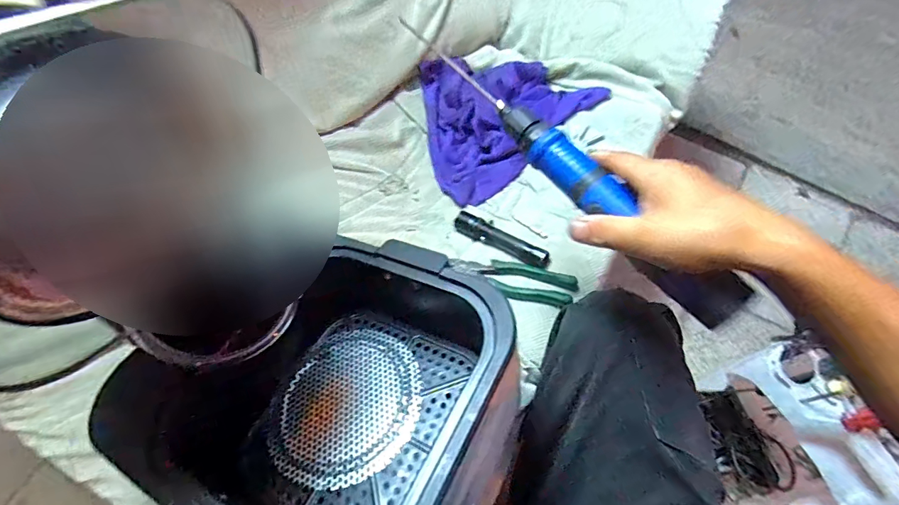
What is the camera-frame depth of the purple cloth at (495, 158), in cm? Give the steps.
Edge pixels: (422, 96), (610, 96)
True size across the line of sight ≈ 31.5 cm
Apparent size = 610 - 422 = 188 px
Focal length ≈ 430 px
Depth = focal length * true size / apparent size = 430 * 31.5 / 188 = 72.0 cm
